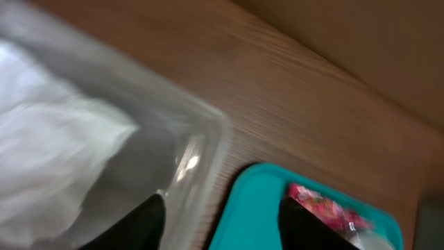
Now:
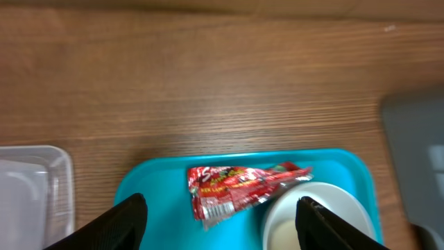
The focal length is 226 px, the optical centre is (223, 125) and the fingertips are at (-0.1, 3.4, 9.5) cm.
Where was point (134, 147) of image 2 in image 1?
[255, 146]
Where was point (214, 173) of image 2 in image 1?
[310, 197]
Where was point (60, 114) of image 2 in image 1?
[215, 94]
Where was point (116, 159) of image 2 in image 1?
[240, 150]
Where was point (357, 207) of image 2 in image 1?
out of view
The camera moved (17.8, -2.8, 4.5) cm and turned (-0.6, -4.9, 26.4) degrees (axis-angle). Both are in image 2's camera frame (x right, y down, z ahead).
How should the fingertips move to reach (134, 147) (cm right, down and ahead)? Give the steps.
In image 1: (255, 146)
Lens distortion: small
Without the rotation = (255, 146) rotated by (0.6, 4.9, -26.4) degrees = (280, 123)
Shift in x = 280 - 134 = 146 px
Pixels from centre = 280 - 223 = 57 px
Depth = (focal length · move right - pixels from centre · move ahead) / shift = (226 · 17.8 - 57 · 4.5) / 146 = (4022.8 - 256.5) / 146 = 3766.3 / 146 = 25.8 cm
Right of the camera = (x - centre x) · depth / focal length = (134 - 223) · 25.8 / 226 = -10.2 cm
Down from the camera = (y - centre y) · depth / focal length = (147 - 125) · 25.8 / 226 = 2.5 cm
Offset = (right, down, depth) - fingertips = (-10.2, 2.5, 25.8) - (-0.1, 3.4, 9.5) = (-10.1, -0.9, 16.3) cm
Is that point where the fingertips would close? no
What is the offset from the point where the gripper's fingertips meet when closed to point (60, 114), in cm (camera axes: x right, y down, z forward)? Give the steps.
In image 1: (215, 94)
Lens distortion: small
Without the rotation = (215, 94) rotated by (0.6, 4.9, -26.4) degrees = (220, 94)
Shift in x = 220 - 60 = 160 px
Pixels from centre = 220 - 223 = -3 px
Depth = (focal length · move right - pixels from centre · move ahead) / shift = (226 · 17.8 - (-3) · 4.5) / 160 = (4022.8 - (-13.5)) / 160 = 4036.3 / 160 = 25.2 cm
Right of the camera ≈ -18.4 cm
Down from the camera ≈ -1.2 cm
Offset = (right, down, depth) - fingertips = (-18.4, -1.2, 25.2) - (-0.1, 3.4, 9.5) = (-18.3, -4.6, 15.7) cm
Is that point where the fingertips would close? no
